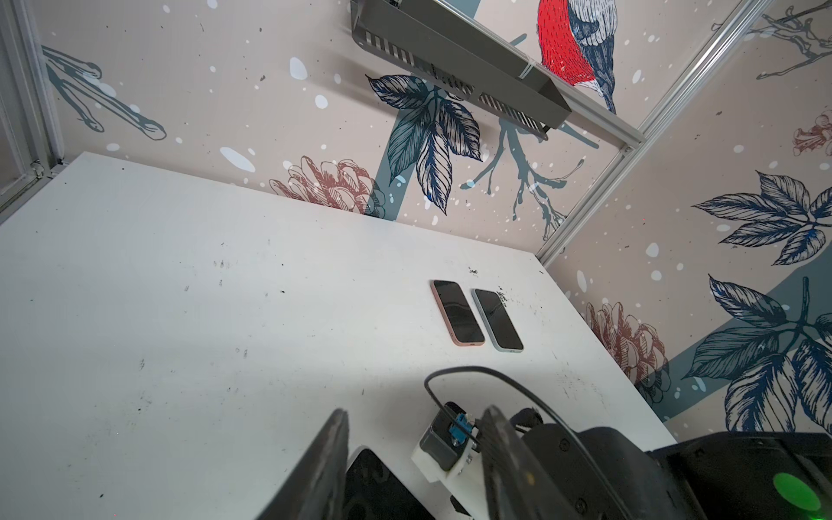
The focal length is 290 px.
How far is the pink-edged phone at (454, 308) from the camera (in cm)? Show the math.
Real size ≈ 14.4 cm
Opposite edges: (443, 281), (471, 345)
Size in the image = √((471 − 443)² + (345 − 281)²) = 70 px
Distance from the camera = focal length × real size ÷ size in the image = 290 × 14.4 ÷ 70 = 59.7 cm
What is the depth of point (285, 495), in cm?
6.2
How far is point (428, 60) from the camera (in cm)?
42.2
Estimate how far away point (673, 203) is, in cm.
71.7
